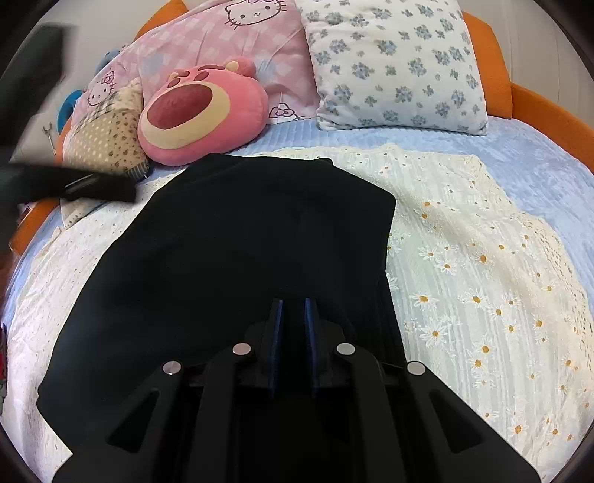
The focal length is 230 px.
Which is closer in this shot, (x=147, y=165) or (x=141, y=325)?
(x=141, y=325)

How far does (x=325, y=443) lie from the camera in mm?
69

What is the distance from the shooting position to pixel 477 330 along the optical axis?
0.329 ft

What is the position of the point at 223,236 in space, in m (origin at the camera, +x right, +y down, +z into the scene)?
(-0.051, -0.008, 0.152)

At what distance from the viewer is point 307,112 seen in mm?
517

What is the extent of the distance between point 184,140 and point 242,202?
33.5cm

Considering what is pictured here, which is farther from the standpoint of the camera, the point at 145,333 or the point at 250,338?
the point at 145,333

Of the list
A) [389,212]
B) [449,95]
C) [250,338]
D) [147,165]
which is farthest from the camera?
[147,165]

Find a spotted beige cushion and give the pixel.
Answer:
(107, 137)

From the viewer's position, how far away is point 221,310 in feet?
0.392

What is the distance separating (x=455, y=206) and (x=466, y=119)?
0.323 meters

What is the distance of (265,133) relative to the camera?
18.40 inches

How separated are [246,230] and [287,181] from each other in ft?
0.177

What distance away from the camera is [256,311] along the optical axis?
0.383 feet

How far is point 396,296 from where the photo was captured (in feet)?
0.439

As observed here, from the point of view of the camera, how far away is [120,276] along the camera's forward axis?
5.43 inches

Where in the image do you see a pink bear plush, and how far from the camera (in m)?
(200, 111), 0.361 m

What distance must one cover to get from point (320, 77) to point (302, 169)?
338 millimetres

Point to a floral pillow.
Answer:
(396, 66)

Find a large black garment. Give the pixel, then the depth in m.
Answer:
(237, 252), 0.142 m

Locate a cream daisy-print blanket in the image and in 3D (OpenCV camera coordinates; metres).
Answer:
[483, 268], at (0.134, 0.015, 0.123)

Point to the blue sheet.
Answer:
[519, 149]

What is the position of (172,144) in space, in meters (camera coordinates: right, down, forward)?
(-0.259, -0.214, 0.390)
